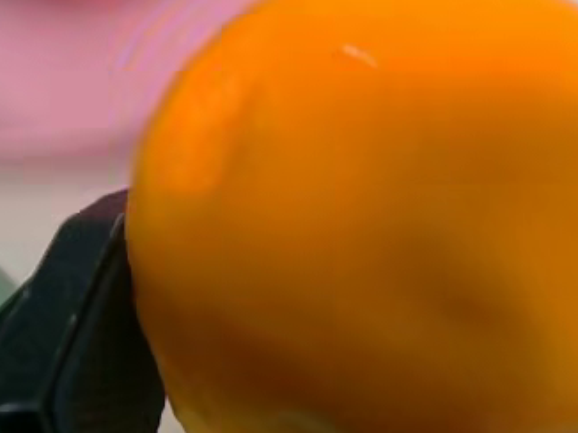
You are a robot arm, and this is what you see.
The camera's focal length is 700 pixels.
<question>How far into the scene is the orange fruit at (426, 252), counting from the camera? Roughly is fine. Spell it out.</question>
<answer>fifty-eight millimetres</answer>
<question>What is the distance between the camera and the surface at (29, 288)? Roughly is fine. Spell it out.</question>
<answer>sixty-nine millimetres</answer>
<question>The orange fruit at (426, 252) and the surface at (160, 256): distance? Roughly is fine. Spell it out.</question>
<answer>twenty-five millimetres</answer>
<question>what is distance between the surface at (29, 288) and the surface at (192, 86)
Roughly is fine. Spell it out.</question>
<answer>twenty-five millimetres</answer>
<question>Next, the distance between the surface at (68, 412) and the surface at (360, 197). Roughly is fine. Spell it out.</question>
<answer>thirty-one millimetres</answer>
